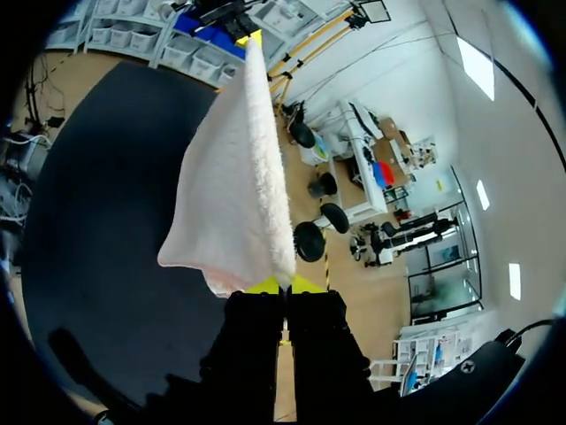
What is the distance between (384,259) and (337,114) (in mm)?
2158

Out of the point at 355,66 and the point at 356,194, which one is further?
the point at 356,194

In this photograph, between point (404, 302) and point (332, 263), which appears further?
point (404, 302)

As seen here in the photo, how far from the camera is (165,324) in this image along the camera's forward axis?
1.041 ft

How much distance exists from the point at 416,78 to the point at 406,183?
1747 millimetres

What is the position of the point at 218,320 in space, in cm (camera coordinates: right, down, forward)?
(-18.4, 29.4, 41.2)

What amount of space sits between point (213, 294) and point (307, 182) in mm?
1811

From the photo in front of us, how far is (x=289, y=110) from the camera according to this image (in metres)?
2.27

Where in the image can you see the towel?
(234, 195)

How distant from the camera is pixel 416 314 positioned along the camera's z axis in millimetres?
3100

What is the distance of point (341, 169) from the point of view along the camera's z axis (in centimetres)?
286.2

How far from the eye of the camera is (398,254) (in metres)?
2.40

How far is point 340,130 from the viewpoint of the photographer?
2500 millimetres

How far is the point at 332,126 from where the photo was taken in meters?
2.46

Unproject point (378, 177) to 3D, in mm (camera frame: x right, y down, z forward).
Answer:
(910, -335, 1700)

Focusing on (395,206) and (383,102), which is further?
(395,206)

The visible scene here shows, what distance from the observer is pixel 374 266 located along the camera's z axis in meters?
2.62

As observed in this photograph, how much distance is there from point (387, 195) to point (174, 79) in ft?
13.09
